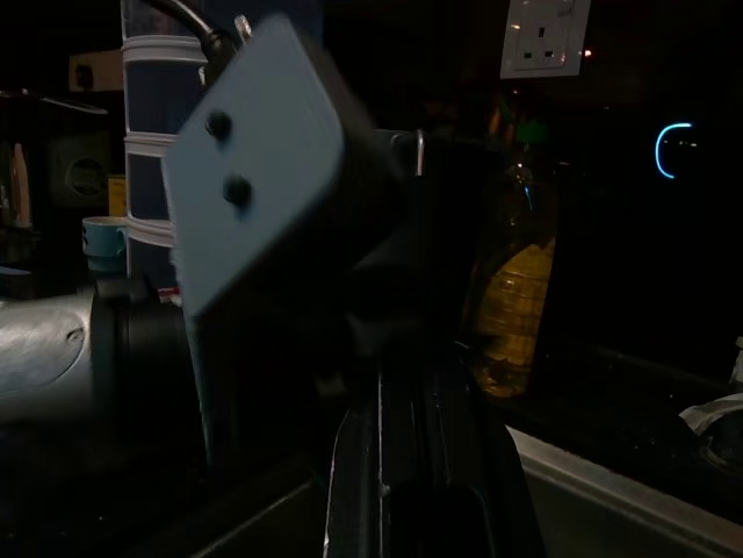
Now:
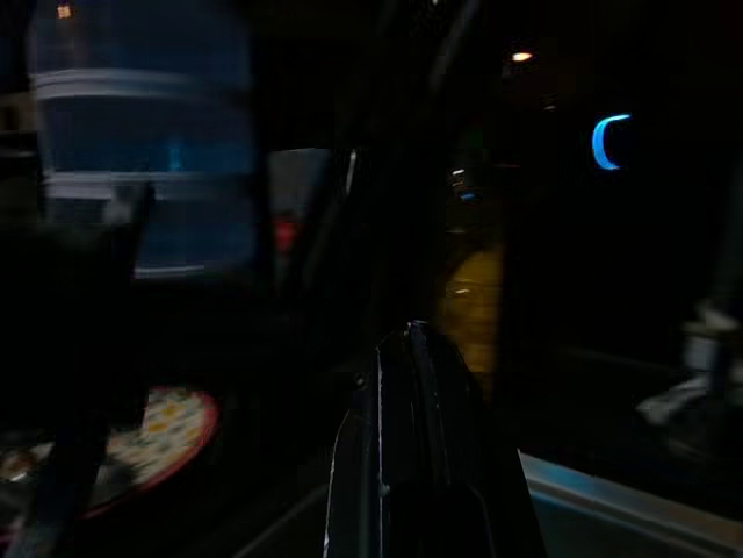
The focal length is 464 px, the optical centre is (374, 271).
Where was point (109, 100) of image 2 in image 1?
[186, 66]
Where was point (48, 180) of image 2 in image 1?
[125, 138]
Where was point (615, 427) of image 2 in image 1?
[647, 431]
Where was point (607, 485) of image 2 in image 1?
[633, 484]
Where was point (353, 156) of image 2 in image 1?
[419, 141]
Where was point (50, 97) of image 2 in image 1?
[133, 59]
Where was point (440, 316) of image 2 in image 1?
[483, 304]
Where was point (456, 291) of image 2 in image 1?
[504, 281]
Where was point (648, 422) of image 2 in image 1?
[681, 430]
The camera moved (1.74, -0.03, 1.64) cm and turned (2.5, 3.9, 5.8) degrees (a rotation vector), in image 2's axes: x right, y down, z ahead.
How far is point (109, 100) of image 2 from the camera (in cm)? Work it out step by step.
Same point in image 1: (186, 66)
Lens distortion: small
With the camera's turn undone = (186, 66) rotated by (-2.5, -3.9, -5.8) degrees = (133, 105)
Disparity in x = 133 - 109 = 24 px
Pixels from centre = 133 - 374 = -241 px
Depth = (focal length * move right - pixels from centre * move ahead) / disparity = (464 * 1.74 - (-241) * 1.64) / 24 = (807.36 - (-395.24)) / 24 = 1202.6 / 24 = 50.1 cm
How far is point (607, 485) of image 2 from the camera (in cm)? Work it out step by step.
Same point in image 1: (633, 484)
Lens distortion: small
With the camera's turn undone = (633, 484) rotated by (-2.5, -3.9, -5.8) degrees = (618, 475)
Disparity in x = 618 - 607 = 11 px
Pixels from centre = 618 - 374 = 244 px
Depth = (focal length * move right - pixels from centre * move ahead) / disparity = (464 * 1.74 - 244 * 1.64) / 11 = (807.36 - 400.16) / 11 = 407.2 / 11 = 37.0 cm
